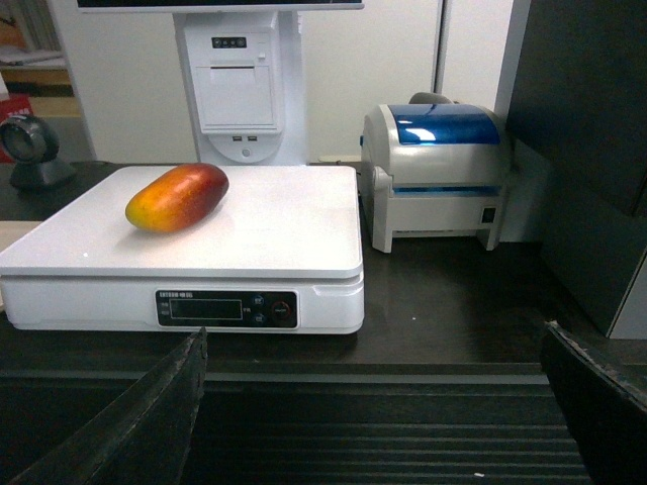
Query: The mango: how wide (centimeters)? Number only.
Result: 5.8
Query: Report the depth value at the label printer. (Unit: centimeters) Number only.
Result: 50.5
